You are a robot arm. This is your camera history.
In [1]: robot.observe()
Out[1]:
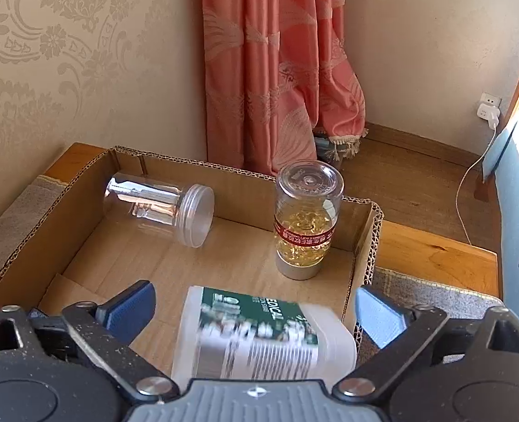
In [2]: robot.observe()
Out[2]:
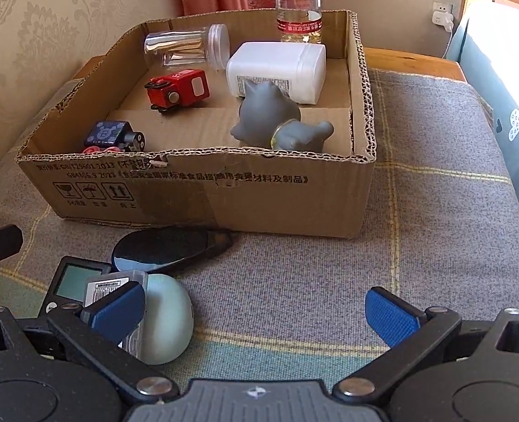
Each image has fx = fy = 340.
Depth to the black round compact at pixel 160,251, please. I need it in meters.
0.229 m

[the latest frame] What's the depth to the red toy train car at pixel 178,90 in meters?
0.295 m

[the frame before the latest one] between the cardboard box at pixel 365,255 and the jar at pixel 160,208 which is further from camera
the jar

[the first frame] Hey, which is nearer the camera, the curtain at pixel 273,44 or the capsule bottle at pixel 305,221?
the capsule bottle

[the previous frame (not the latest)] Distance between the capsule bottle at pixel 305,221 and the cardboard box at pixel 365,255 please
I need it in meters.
0.051 m

